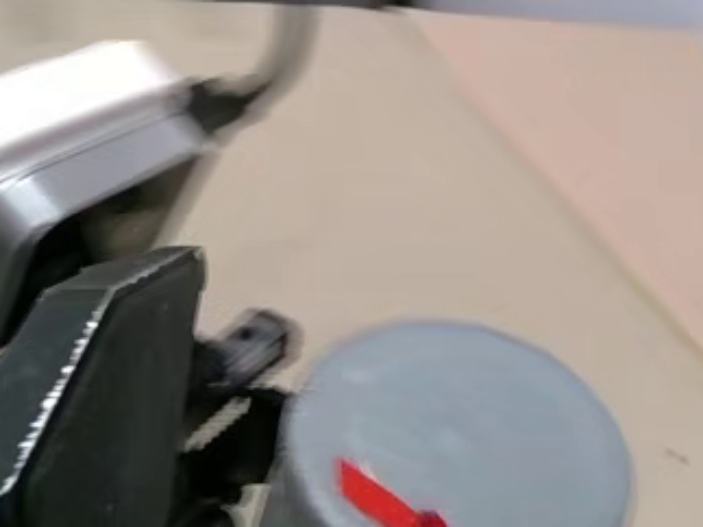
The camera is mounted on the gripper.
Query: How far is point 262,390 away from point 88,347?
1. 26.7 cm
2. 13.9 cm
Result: 2.
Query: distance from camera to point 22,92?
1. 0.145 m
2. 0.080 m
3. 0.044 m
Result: 1.
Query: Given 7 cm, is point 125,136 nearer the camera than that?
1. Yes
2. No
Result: 2.
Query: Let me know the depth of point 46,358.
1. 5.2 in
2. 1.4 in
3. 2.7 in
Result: 3.
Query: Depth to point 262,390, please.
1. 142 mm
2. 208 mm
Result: 2.
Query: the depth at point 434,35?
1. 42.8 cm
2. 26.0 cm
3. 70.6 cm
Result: 3.
